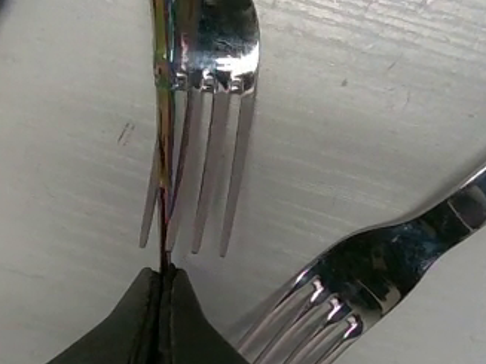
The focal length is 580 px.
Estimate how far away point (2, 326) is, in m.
0.173
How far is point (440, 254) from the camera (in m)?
0.150
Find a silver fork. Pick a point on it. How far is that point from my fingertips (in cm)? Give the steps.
Where the fingertips would meet: at (164, 284), depth ≈ 14.9 cm
Silver fork: at (216, 18), depth ≈ 14.4 cm
Forward = object depth - fingertip depth = 14.4 - 14.9 = -0.5 cm
Right of the fingertips ≈ 1.3 cm
Down from the fingertips ≈ -6.6 cm
Straight-line distance = √(forward² + right² + down²) = √((-0.5)² + 1.3² + (-6.6)²) = 6.7 cm
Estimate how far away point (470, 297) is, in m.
0.154
